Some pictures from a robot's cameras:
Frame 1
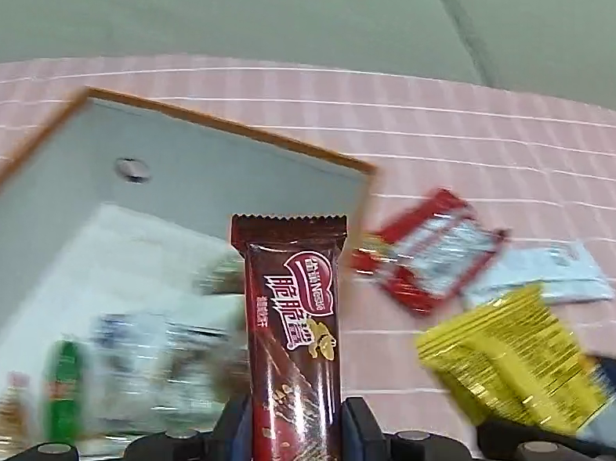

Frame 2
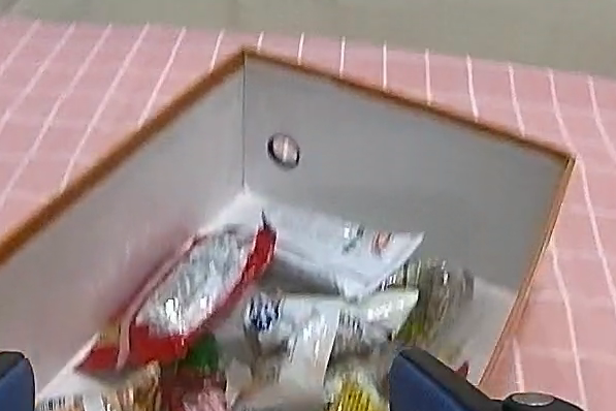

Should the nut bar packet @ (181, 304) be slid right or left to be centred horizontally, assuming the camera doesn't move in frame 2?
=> right
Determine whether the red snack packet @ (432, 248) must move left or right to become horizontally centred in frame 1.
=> left
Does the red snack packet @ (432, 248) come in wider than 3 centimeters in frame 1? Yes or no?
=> yes
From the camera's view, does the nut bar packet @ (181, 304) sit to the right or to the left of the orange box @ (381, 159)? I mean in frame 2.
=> left
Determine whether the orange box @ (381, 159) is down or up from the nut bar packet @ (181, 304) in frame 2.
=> up
